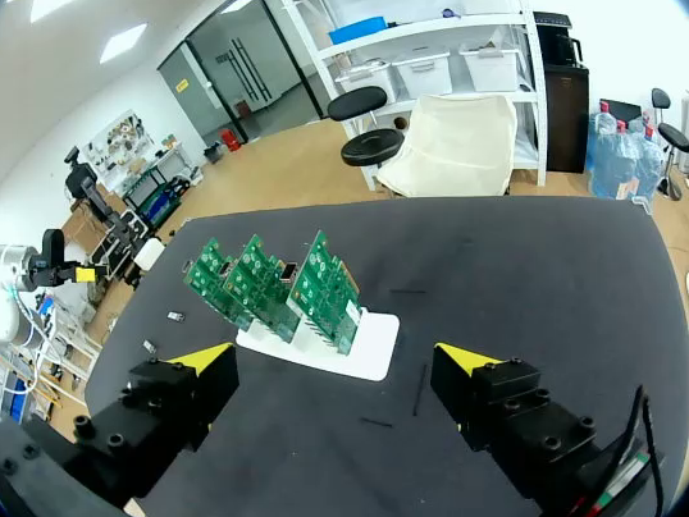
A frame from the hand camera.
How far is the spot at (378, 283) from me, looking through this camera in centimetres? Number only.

34.8

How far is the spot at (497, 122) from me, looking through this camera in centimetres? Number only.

86.6

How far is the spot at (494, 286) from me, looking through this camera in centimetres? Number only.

27.5

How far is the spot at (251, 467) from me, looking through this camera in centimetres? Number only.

23.1

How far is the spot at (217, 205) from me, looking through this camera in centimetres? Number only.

272.4

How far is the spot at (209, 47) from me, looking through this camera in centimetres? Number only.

256.1

